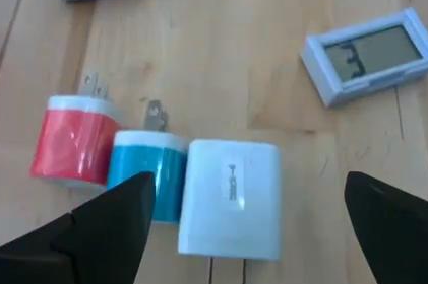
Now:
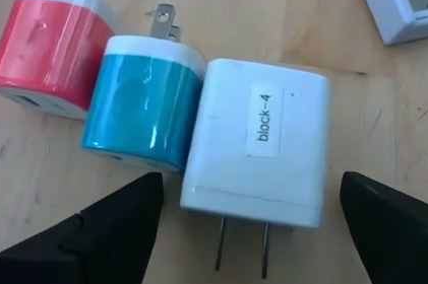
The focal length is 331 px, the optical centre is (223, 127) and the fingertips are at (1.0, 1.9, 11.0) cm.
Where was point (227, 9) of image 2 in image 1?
[202, 91]
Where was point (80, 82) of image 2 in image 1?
[98, 166]
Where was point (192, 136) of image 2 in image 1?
[182, 201]
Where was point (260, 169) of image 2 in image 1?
[233, 220]
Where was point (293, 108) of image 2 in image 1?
[252, 172]
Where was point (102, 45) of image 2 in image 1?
[111, 136]
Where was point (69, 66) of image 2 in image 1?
[89, 156]
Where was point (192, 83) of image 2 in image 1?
[179, 160]
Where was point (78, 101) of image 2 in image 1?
[97, 180]
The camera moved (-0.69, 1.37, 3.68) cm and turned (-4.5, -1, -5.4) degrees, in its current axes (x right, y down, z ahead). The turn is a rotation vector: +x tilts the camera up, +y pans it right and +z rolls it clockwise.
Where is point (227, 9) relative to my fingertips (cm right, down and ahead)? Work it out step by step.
In image 1: (202, 91)
Lens distortion: small
Corrected for the turn = (202, 91) rotated by (4.5, 1, 5.4) degrees = (212, 63)
Disparity in y = 63 - 9 = 54 px
Pixels from centre = 63 - 127 = -64 px
Depth = (focal length · move down - pixels from centre · move ahead) / disparity = (331 · 1.37 - (-64) · 3.68) / 54 = (453.47 - (-235.52)) / 54 = 688.99 / 54 = 12.8 cm
Right of the camera = (x - centre x) · depth / focal length = (227 - 223) · 12.8 / 331 = 0.2 cm
Down from the camera = (y - centre y) · depth / focal length = (9 - 127) · 12.8 / 331 = -4.6 cm
Offset = (right, down, depth) - fingertips = (0.2, -4.6, 12.8) - (1.0, 1.9, 11.0) = (-0.8, -6.5, 1.8) cm
Between the fingers? no
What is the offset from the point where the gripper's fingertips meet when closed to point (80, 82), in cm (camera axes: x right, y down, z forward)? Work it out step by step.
In image 1: (98, 166)
Lens distortion: small
Corrected for the turn = (98, 166) rotated by (4.5, 1, 5.4) degrees = (103, 128)
Disparity in y = 128 - 82 = 46 px
Pixels from centre = 128 - 127 = 1 px
Depth = (focal length · move down - pixels from centre · move ahead) / disparity = (331 · 1.37 - 1 · 3.68) / 46 = (453.47 - 3.68) / 46 = 449.79 / 46 = 9.8 cm
Right of the camera = (x - centre x) · depth / focal length = (80 - 223) · 9.8 / 331 = -4.2 cm
Down from the camera = (y - centre y) · depth / focal length = (82 - 127) · 9.8 / 331 = -1.3 cm
Offset = (right, down, depth) - fingertips = (-4.2, -1.3, 9.8) - (1.0, 1.9, 11.0) = (-5.2, -3.2, -1.2) cm
Between the fingers? no
